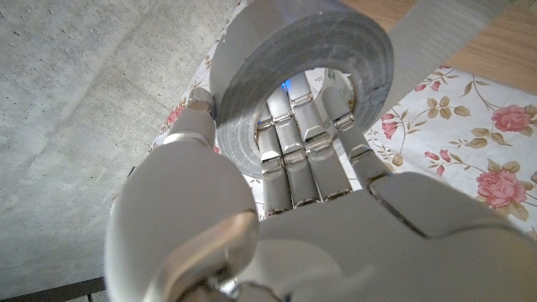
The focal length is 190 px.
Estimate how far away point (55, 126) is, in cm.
63.7
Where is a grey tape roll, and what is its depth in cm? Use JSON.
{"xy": [288, 37], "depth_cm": 8.5}
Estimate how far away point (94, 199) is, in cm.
86.3
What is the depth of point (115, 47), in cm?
63.4
